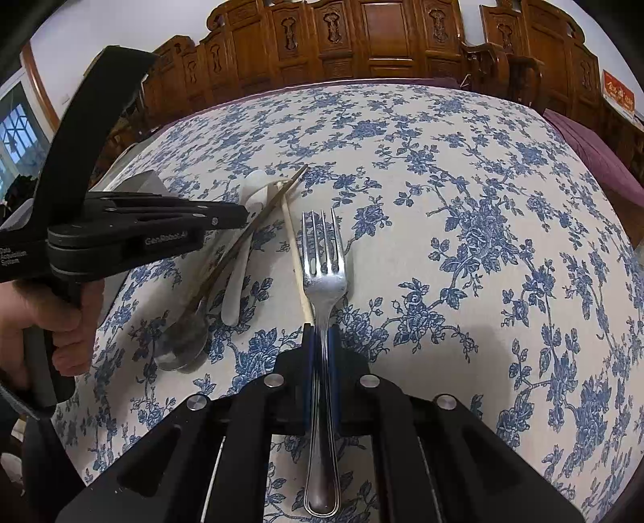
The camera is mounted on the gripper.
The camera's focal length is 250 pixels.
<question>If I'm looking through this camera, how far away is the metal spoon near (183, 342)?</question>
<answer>6.2 inches, roughly.</answer>
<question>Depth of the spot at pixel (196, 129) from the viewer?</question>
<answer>Close to 19.5 inches.</answer>
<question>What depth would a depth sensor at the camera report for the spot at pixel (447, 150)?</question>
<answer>I'd estimate 9.0 inches.</answer>
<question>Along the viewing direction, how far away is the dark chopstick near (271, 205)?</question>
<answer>The camera is 8.4 inches from the dark chopstick near (271, 205).</answer>
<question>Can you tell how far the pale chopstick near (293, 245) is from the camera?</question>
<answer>Roughly 7.3 inches.</answer>
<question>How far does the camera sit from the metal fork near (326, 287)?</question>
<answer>It's 5.6 inches away.</answer>
